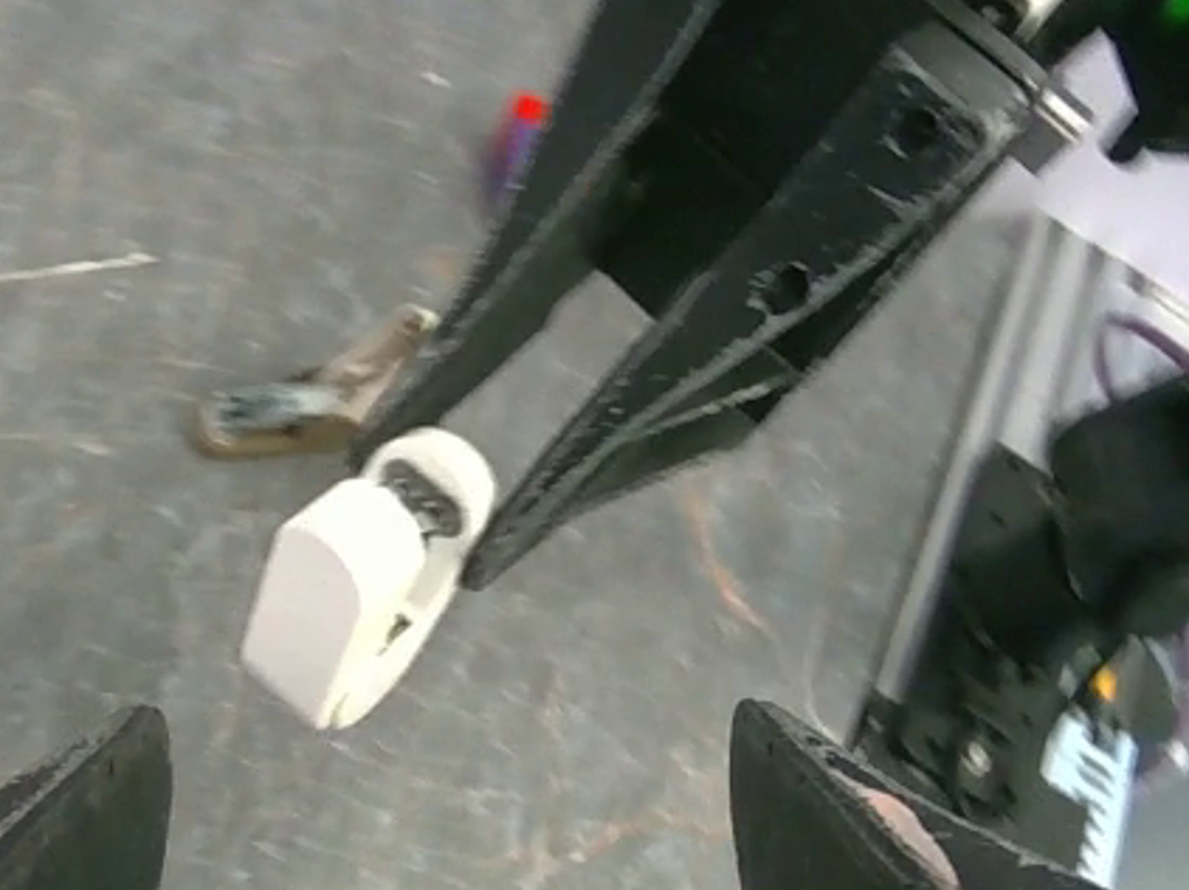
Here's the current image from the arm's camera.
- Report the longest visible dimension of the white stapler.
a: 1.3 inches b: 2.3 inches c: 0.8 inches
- b
